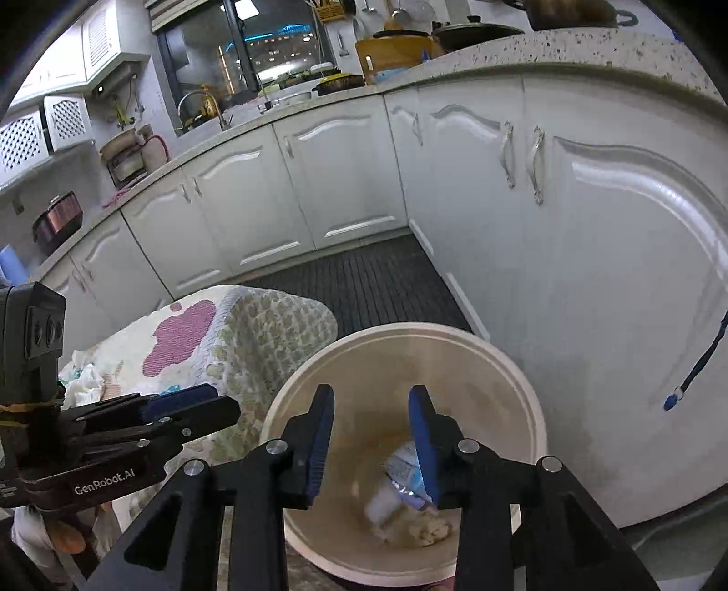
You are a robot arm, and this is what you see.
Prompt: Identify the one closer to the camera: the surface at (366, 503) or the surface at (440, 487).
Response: The surface at (440, 487)

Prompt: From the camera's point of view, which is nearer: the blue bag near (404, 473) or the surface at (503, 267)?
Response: The blue bag near (404, 473)

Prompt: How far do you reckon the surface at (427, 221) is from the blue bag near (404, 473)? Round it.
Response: 84cm

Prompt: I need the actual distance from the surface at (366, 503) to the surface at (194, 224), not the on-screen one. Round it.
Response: 135cm

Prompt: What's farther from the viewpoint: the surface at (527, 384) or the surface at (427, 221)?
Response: The surface at (427, 221)

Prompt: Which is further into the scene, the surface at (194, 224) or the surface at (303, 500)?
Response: The surface at (194, 224)

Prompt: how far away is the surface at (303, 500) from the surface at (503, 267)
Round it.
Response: 53cm

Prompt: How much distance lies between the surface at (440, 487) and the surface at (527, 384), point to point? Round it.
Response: 21cm

